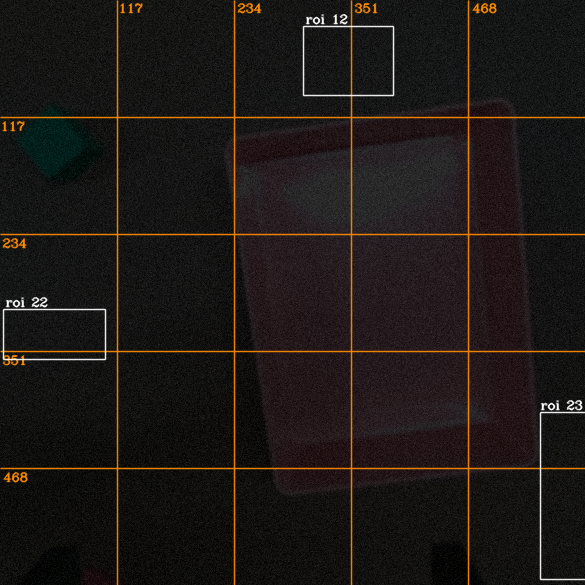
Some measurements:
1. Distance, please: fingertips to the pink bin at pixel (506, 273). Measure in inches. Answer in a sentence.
The gap between the jaw tips and the pink bin at pixel (506, 273) is about 17.6in.
